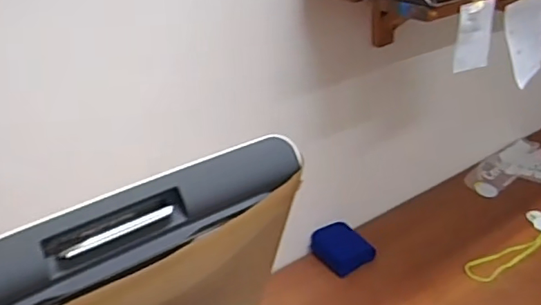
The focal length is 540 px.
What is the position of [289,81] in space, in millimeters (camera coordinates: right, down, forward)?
(38, -140, 1038)

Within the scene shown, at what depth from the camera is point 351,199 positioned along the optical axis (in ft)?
4.276

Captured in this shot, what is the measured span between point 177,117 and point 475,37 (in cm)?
50.6

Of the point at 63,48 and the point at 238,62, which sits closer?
the point at 63,48

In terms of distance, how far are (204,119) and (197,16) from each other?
7.31 inches

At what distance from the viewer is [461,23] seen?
74.6 centimetres

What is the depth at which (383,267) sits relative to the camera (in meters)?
1.195

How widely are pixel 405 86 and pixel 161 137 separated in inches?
25.52

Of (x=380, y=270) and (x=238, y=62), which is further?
(x=380, y=270)

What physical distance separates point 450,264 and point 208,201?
0.807 metres

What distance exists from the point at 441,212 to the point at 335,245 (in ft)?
0.984

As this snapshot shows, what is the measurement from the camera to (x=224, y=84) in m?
0.936

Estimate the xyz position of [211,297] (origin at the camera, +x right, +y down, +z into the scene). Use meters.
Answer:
(-0.068, 0.170, 0.685)

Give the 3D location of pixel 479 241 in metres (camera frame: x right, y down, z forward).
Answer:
(0.490, 0.205, 1.251)

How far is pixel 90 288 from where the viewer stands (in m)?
0.537

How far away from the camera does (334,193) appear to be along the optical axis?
4.208 feet

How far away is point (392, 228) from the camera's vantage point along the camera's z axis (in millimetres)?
1290

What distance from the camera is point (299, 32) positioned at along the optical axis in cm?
100.4

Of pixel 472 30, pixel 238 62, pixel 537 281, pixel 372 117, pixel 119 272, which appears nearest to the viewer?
pixel 119 272

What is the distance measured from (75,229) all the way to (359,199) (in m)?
0.884

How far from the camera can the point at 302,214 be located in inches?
49.33

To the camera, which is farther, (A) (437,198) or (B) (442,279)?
(A) (437,198)

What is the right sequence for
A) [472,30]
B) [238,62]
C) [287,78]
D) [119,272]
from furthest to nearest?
1. [287,78]
2. [238,62]
3. [472,30]
4. [119,272]
